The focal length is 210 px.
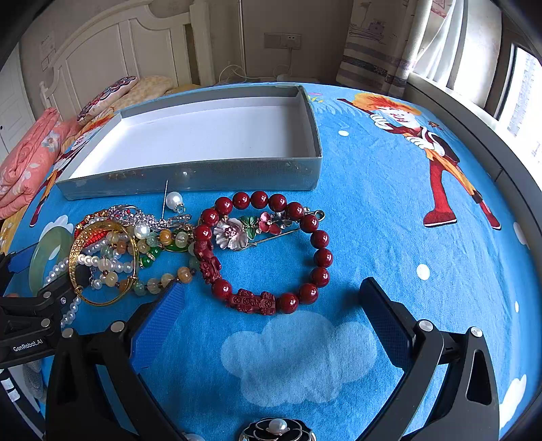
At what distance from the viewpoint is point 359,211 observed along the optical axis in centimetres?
14.6

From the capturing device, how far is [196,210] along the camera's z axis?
0.146 m

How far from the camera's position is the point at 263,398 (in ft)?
0.255

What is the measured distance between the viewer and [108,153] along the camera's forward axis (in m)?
0.212

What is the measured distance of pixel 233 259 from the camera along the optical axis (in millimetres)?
125

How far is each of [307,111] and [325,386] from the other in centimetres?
22.5

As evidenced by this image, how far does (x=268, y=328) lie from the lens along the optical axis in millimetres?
101

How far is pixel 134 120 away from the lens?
0.249 meters

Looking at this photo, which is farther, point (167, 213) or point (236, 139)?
point (236, 139)

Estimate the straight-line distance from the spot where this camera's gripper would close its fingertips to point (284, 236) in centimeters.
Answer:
3.0

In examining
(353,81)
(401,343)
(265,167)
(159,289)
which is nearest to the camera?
(401,343)

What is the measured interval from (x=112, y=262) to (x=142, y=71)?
1.223 meters

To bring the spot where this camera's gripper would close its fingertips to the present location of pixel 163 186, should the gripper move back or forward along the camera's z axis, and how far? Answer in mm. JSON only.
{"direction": "forward", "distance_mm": 22}

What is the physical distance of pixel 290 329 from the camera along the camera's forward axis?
0.100m

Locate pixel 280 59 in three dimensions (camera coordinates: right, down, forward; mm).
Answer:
(39, -798, 778)

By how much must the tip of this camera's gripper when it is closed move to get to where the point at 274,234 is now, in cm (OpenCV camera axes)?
(0.0, -3.0, 0.4)

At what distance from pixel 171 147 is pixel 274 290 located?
0.187 m

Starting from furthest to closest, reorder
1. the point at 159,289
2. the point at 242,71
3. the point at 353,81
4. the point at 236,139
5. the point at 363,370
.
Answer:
the point at 242,71 > the point at 353,81 > the point at 236,139 > the point at 159,289 > the point at 363,370

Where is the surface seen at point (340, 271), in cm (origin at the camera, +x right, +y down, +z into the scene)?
(4.1, 2.8, 11.9)

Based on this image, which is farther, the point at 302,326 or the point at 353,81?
the point at 353,81

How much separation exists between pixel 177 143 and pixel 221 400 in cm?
23.5

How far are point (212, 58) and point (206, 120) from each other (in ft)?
2.911

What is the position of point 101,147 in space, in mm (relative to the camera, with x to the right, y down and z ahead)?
(-248, -112, 212)

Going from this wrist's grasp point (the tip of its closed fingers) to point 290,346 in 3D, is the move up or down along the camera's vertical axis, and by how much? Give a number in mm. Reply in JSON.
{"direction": "down", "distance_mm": 26}

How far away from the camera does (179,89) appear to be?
79.4 centimetres

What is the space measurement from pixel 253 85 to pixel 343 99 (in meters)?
0.154

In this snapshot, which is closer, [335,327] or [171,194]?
[335,327]
